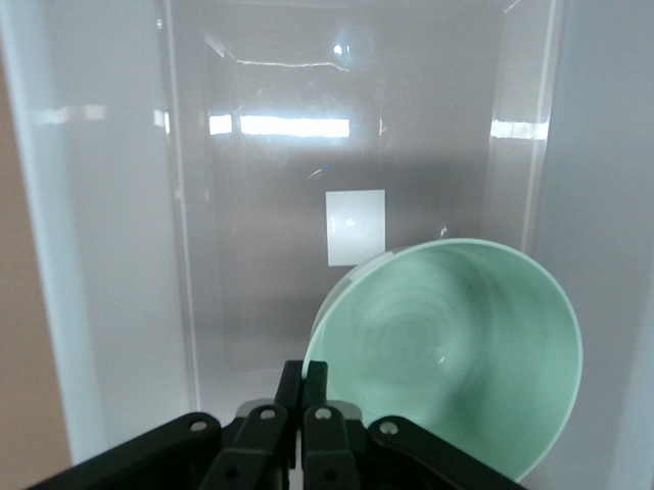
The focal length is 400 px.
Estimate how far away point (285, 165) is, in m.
0.233
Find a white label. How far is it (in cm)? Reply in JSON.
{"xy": [354, 227], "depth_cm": 24.1}
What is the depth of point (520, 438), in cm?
17.4
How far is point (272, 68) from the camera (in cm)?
22.1
